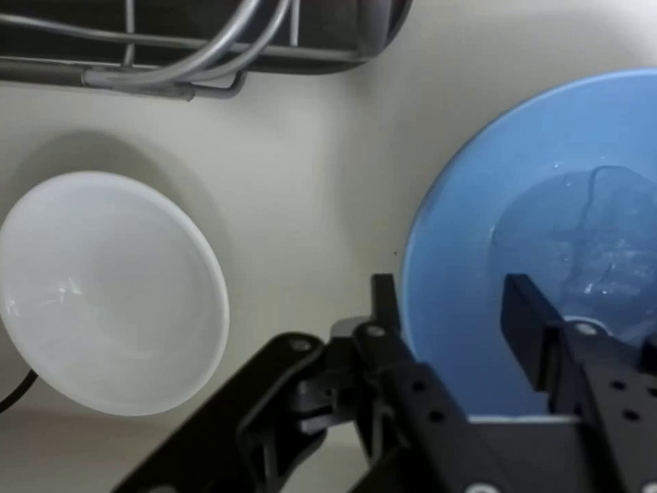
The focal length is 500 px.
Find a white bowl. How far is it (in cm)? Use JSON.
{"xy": [110, 295], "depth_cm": 29.9}
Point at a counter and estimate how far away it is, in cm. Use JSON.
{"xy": [301, 206], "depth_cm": 27.1}
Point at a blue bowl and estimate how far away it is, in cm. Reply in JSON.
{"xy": [465, 226], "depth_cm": 21.9}
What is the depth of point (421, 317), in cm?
21.4
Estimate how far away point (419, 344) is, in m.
0.211
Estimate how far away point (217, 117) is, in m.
0.267
